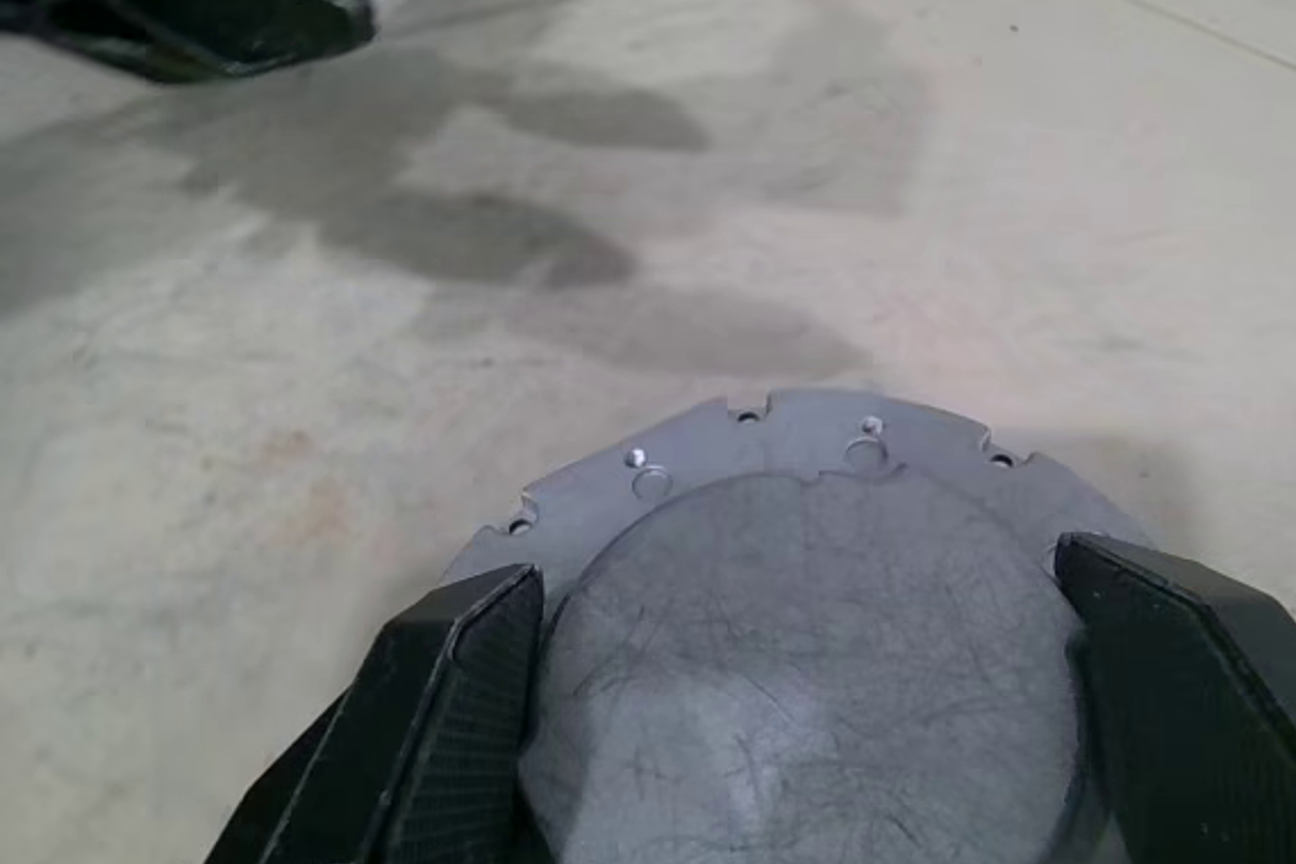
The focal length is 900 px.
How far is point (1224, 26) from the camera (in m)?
0.21
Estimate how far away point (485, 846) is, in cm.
7.8
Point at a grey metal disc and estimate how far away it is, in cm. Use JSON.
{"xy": [801, 762], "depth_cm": 8.4}
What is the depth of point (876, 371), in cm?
15.3
